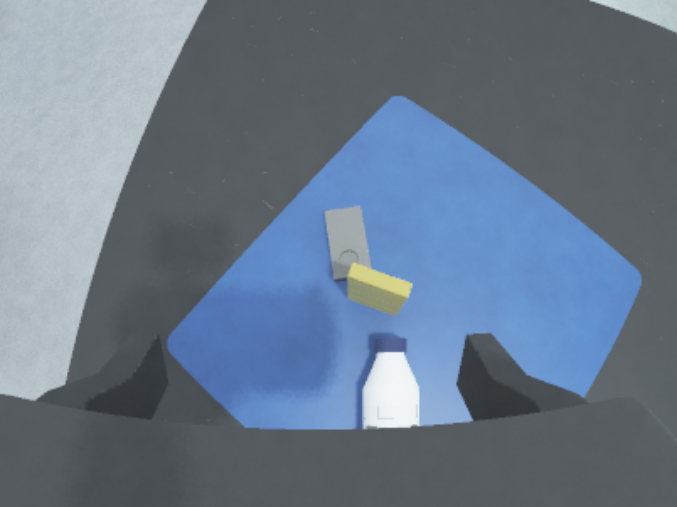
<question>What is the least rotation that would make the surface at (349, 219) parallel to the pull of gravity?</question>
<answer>Approx. 90 deg</answer>
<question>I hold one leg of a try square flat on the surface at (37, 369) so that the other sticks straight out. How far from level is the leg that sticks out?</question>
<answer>Approx. 90 deg</answer>
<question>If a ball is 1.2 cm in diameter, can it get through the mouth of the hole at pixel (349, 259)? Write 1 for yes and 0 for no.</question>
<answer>1</answer>
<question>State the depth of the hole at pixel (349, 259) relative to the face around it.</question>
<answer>Approx. 0.5 cm</answer>
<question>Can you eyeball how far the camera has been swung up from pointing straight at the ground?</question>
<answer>Approx. 18 deg</answer>
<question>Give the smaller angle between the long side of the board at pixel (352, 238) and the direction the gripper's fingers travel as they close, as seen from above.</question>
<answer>Approx. 83 deg</answer>
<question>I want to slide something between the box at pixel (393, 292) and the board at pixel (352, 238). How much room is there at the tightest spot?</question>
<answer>Approx. 0.8 cm</answer>
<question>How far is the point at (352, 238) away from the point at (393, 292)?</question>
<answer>Approx. 11.5 cm</answer>
